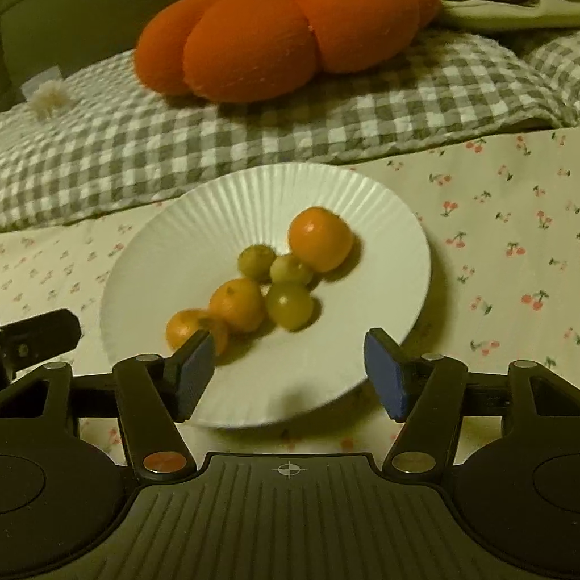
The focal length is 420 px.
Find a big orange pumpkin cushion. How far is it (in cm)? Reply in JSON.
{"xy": [279, 26], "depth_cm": 33.8}
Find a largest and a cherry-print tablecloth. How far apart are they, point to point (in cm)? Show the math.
Largest: pixel (320, 239), depth ≈ 25.4 cm
Cherry-print tablecloth: pixel (574, 242), depth ≈ 24.9 cm
Gap in the image plane ≈ 18.1 cm
Depth gap = 25.4 - 24.9 = 0.5 cm
Distance = sqrt(gap in the image plane^2 + depth gap^2) = sqrt(18.1^2 + 0.5^2) = 18.1 cm
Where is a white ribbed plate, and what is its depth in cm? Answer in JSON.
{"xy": [188, 242], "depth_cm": 31.1}
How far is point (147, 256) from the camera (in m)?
0.30
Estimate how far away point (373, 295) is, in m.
0.24
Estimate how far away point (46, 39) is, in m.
0.84
